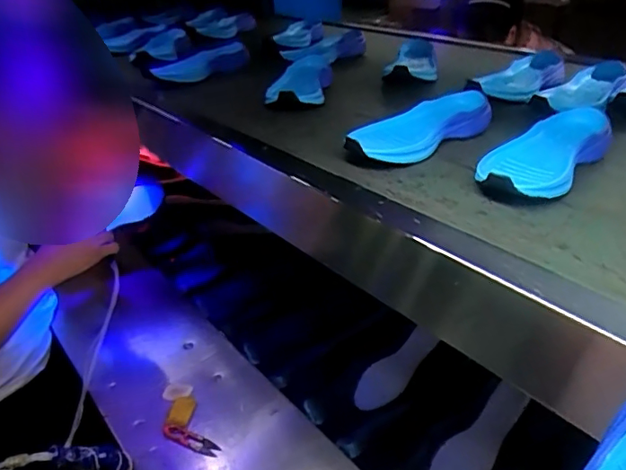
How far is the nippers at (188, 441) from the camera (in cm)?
78.4
